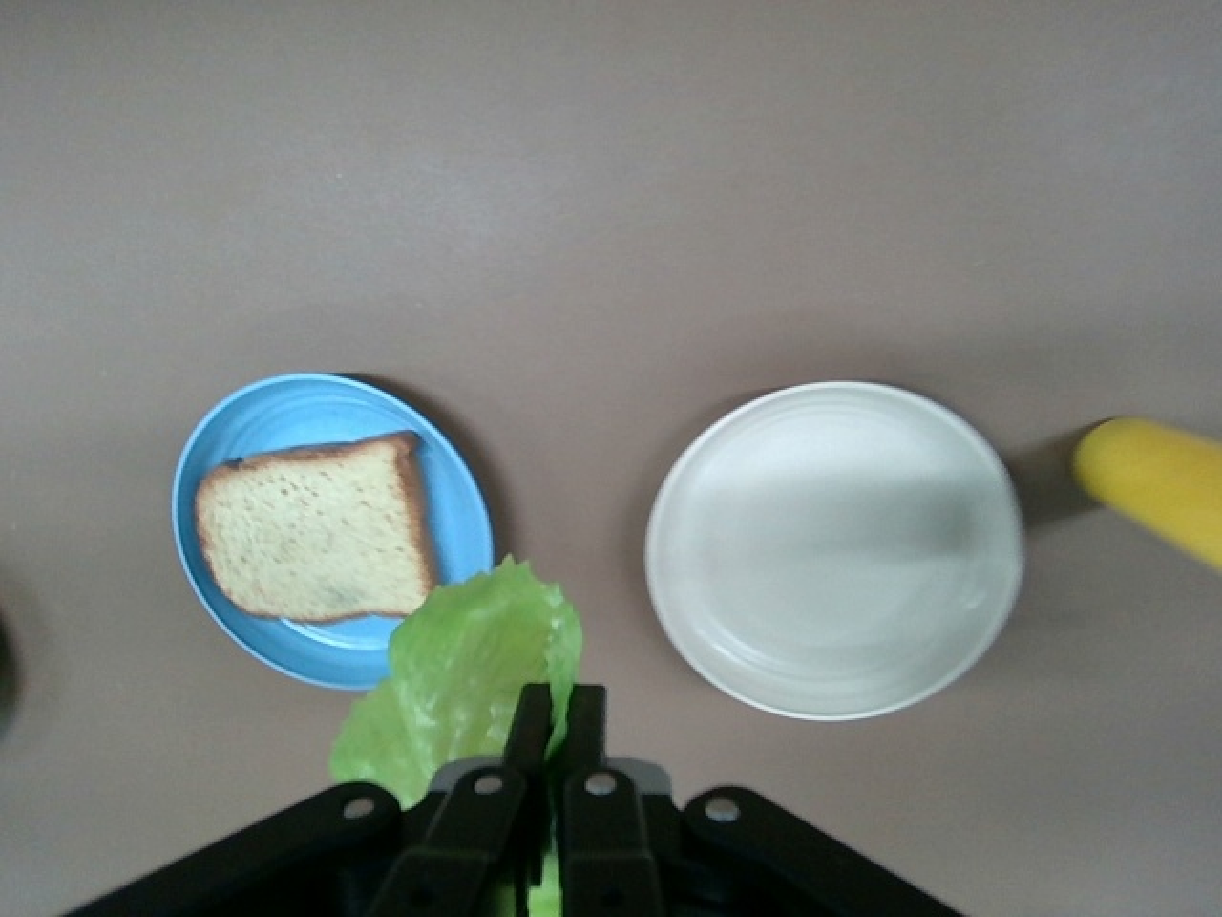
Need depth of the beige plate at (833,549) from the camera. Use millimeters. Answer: 422 mm
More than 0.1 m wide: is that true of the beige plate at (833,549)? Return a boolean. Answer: true
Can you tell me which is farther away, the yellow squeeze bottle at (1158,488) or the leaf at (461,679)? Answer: the yellow squeeze bottle
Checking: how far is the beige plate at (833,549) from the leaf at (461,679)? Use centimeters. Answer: 31.4 cm
